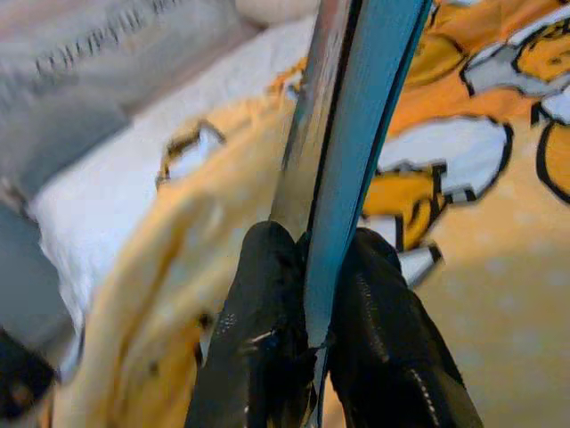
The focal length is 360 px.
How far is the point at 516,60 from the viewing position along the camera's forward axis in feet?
1.26

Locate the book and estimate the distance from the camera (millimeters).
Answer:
(357, 135), 62 millimeters

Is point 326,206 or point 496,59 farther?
point 496,59

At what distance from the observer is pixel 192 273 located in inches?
10.30

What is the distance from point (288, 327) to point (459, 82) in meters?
0.42

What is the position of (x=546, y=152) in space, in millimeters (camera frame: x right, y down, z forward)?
(185, -41, 252)

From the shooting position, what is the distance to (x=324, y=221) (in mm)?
67

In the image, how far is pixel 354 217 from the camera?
0.07 meters

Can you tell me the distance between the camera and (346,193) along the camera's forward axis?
6.5 cm

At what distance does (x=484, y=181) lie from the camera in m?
0.26

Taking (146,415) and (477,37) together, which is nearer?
(146,415)

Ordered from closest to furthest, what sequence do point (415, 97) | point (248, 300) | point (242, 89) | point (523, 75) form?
point (248, 300)
point (523, 75)
point (415, 97)
point (242, 89)

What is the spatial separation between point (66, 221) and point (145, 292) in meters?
0.66

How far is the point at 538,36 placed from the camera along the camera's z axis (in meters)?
0.40

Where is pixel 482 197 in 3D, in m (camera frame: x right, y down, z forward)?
(0.138, -0.009, 0.249)

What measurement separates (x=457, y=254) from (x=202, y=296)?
0.17 metres

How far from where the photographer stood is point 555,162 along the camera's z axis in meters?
0.24
